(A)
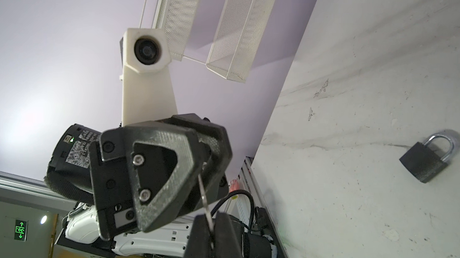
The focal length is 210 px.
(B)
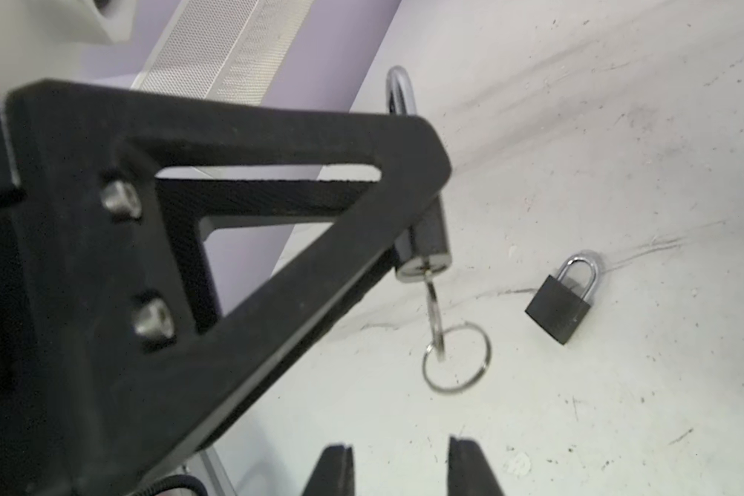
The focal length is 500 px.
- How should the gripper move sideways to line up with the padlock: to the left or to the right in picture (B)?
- Right.
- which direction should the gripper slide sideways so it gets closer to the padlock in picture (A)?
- Right.
